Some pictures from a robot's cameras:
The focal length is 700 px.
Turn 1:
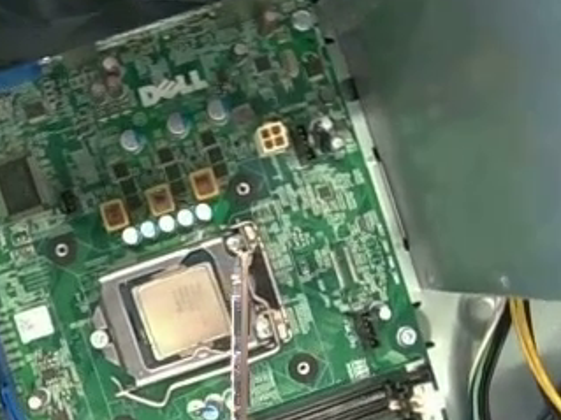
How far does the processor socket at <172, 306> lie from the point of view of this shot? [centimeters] 26.5 cm
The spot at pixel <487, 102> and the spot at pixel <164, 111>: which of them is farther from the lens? the spot at pixel <164, 111>
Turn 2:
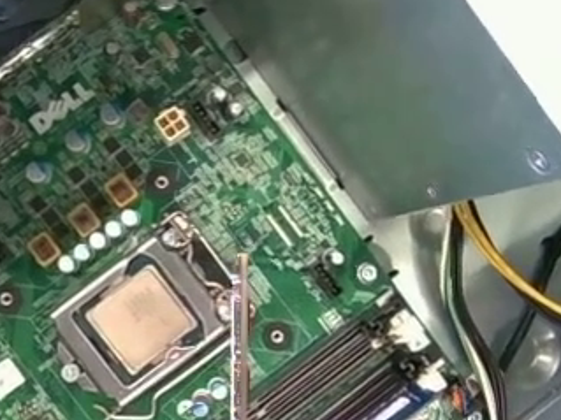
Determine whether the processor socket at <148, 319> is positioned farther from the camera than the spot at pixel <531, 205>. no
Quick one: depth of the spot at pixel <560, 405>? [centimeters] 29.6 cm
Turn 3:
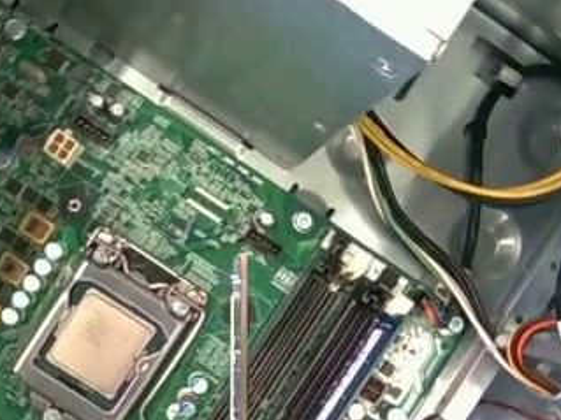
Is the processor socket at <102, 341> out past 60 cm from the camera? no
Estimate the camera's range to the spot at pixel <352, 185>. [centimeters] 29.0 cm
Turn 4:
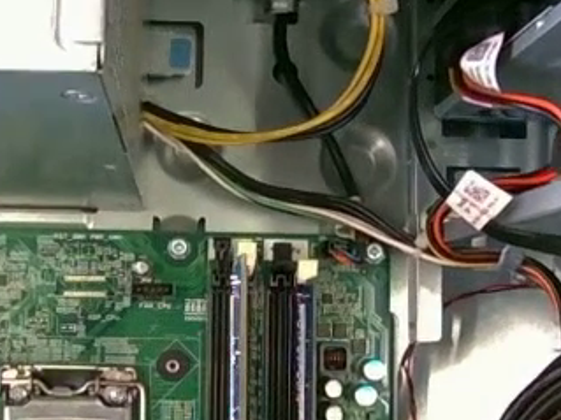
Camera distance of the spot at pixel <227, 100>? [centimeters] 27.9 cm
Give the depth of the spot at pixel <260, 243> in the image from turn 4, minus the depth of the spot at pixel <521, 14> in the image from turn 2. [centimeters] 11.5 cm
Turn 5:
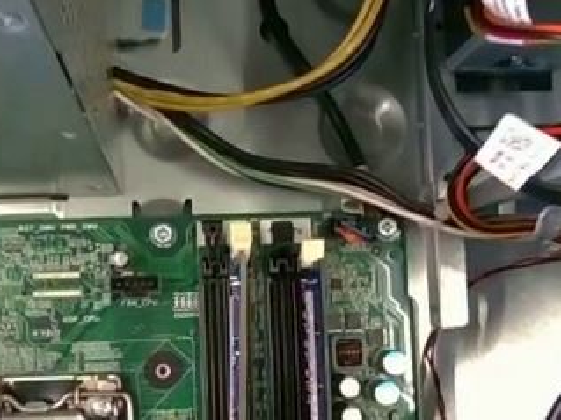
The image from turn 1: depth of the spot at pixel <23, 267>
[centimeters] 26.2 cm
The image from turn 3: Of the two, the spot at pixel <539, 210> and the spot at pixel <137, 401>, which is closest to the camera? the spot at pixel <137, 401>
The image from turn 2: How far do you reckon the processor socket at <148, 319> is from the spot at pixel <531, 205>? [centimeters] 16.6 cm
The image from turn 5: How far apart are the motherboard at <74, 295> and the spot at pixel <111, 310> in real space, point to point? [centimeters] 1.3 cm
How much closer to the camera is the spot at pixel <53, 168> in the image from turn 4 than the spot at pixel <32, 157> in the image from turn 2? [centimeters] 7.4 cm
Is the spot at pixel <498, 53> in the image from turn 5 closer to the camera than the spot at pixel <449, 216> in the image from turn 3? yes
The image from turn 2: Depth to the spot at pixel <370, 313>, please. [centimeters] 27.7 cm
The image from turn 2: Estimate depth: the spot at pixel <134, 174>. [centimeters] 26.9 cm
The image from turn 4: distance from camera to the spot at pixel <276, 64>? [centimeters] 28.3 cm
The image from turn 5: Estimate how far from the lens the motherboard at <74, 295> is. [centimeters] 21.5 cm
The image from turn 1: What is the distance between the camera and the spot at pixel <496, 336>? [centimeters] 27.9 cm
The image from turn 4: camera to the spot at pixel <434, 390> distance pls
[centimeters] 27.6 cm
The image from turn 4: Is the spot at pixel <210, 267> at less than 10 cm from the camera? no
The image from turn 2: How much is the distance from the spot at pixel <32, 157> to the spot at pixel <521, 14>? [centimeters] 18.6 cm
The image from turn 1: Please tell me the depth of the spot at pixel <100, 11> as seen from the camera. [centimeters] 22.2 cm
